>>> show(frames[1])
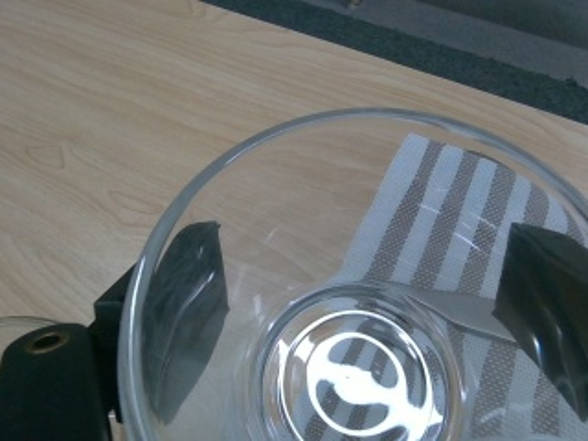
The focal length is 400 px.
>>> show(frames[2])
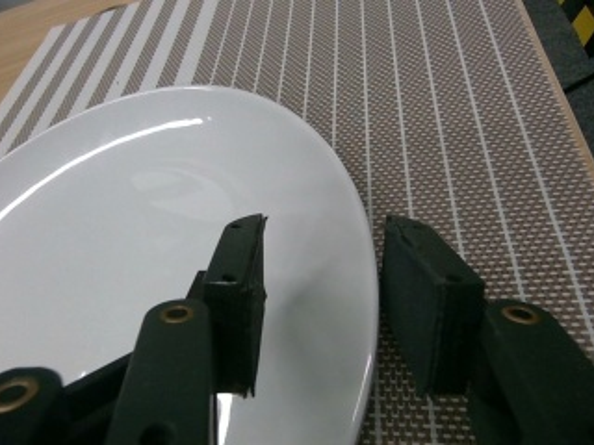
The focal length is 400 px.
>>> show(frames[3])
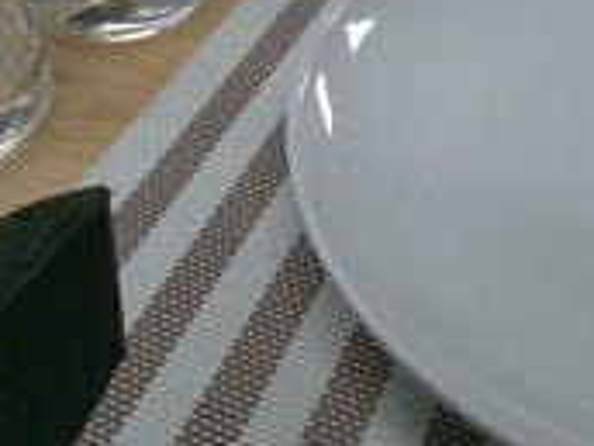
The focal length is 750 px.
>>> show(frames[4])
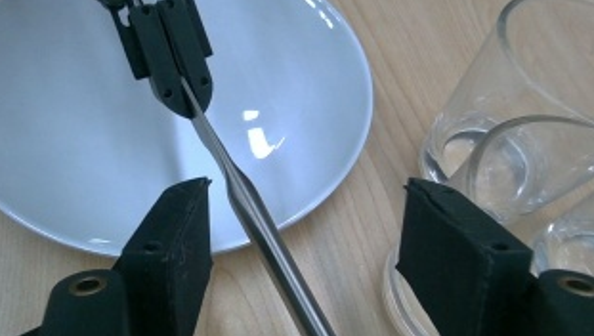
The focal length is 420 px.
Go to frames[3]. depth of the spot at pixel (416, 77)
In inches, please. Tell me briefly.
Depth: 8.2in.

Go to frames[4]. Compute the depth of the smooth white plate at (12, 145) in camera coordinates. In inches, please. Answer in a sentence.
It's about 7.0in away.

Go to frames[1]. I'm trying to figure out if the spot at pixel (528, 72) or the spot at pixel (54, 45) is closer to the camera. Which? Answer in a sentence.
The spot at pixel (54, 45) is nearer the lens.

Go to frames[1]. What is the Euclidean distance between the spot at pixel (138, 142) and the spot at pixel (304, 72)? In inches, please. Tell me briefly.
4.9in

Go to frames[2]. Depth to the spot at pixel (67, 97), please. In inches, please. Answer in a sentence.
Its depth is about 9.4in.

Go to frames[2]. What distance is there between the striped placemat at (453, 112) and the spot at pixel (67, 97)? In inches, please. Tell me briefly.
Roughly 8.6in.

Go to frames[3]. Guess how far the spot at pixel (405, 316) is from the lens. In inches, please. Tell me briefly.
6.0in from the camera.

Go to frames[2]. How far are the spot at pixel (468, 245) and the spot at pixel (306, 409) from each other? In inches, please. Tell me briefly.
2.6in or so.

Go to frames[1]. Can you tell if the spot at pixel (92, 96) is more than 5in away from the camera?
yes

